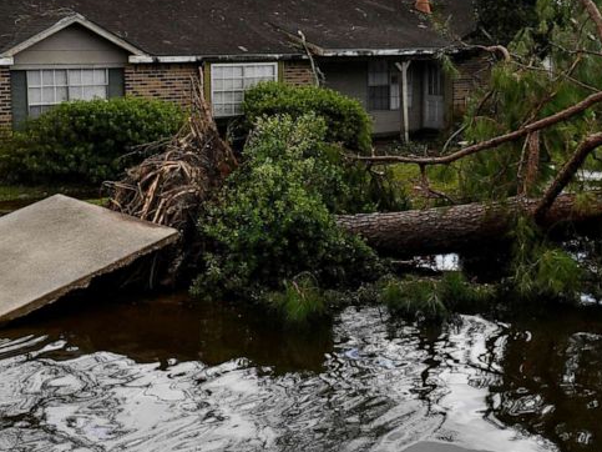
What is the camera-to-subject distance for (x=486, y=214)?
31.4 ft

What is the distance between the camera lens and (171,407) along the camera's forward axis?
657 cm

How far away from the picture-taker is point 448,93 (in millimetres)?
22338

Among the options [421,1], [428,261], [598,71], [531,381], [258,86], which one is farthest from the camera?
[421,1]

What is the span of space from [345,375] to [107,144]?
9636 millimetres

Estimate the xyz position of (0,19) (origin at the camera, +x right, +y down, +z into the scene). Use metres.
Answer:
(-5.31, -3.65, 17.43)

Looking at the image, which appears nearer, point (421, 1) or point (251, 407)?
point (251, 407)

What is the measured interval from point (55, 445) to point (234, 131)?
11480mm

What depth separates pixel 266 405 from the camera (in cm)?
661

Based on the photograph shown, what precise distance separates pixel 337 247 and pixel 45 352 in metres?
2.93

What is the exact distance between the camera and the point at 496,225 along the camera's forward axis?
9.74 meters

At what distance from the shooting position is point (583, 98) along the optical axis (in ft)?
27.7

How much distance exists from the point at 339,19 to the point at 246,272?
47.5 feet

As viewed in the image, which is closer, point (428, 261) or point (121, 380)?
point (121, 380)

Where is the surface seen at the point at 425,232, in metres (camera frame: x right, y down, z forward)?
(1.26, 0.07, 9.86)

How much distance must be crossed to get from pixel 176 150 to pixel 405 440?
523cm

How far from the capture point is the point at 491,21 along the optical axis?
2094cm

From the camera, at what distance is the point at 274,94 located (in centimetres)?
1848

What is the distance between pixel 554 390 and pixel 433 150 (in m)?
13.0

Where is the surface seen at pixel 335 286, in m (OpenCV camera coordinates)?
(0.33, 0.57, 9.30)

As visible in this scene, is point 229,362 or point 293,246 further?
point 293,246

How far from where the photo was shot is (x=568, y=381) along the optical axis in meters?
7.02

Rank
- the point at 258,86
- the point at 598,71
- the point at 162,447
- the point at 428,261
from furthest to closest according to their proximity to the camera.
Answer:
the point at 258,86
the point at 428,261
the point at 598,71
the point at 162,447
